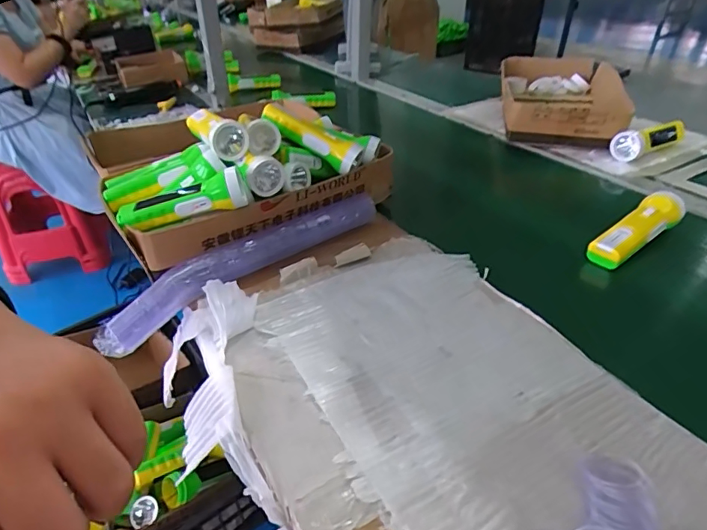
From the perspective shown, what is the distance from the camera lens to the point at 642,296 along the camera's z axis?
1008 mm

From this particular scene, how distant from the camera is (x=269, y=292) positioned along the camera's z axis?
604 mm

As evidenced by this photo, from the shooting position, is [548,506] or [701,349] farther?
[701,349]

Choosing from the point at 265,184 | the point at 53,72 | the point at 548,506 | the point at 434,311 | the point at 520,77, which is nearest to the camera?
the point at 548,506

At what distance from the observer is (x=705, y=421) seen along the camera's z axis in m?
1.007

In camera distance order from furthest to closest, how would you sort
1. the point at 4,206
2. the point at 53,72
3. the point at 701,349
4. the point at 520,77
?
1. the point at 4,206
2. the point at 53,72
3. the point at 520,77
4. the point at 701,349

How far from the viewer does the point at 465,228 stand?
42.75 inches

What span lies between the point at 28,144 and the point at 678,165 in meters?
1.664

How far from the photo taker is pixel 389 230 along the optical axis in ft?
2.338

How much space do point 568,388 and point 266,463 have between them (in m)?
0.293

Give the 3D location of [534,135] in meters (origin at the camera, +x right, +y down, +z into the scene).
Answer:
(0.340, -0.245, 0.943)

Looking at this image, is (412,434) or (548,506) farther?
(412,434)

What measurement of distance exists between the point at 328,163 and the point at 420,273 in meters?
0.225

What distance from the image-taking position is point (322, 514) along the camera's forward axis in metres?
0.381

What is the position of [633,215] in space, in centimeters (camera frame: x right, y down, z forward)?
(38.0, -6.8, 69.1)

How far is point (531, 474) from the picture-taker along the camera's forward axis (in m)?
0.409

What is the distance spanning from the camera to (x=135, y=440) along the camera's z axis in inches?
7.54

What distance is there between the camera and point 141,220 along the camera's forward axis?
0.588 meters

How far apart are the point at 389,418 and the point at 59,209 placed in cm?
164.5

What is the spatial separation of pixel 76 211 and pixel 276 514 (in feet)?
5.215

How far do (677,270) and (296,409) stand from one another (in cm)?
84.4

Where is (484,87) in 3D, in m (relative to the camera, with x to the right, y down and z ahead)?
(0.425, -0.584, 1.620)
